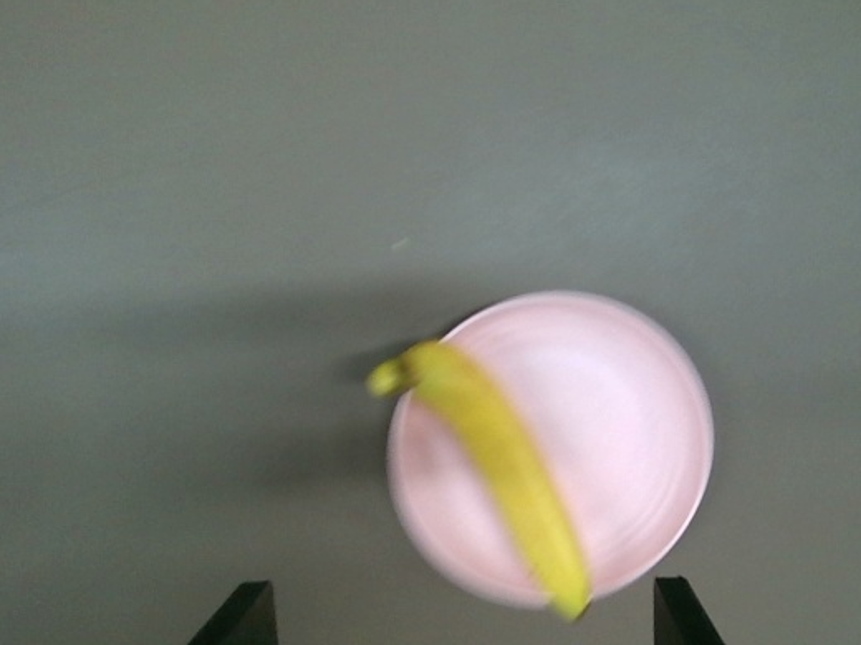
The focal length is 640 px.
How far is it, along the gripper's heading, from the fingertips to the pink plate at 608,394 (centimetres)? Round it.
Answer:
Around 25 cm.
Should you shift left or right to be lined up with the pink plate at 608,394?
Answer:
Right.
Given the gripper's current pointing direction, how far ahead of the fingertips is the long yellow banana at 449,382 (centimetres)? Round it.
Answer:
Around 23 cm.
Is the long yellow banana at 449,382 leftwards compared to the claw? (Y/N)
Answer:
Y.
